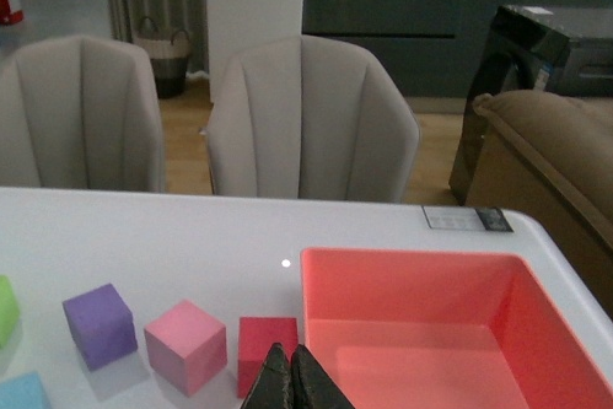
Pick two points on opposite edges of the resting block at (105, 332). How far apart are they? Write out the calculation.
True span ~ 8.0 cm
Endpoints: (87, 293), (117, 359)
Apparent span = sqrt((117 - 87)**2 + (359 - 293)**2) = 72 px
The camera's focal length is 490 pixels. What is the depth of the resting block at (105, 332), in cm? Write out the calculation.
Depth = focal length * true span / apparent span = 490 * 8.0 / 72 = 54.4 cm
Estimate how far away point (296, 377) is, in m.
0.087
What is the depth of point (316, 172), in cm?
112.0
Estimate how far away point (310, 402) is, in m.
0.080
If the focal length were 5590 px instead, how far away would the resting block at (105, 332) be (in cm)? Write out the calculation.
Depth = focal length * true span / apparent span = 5590 * 8.0 / 72 = 621.1 cm
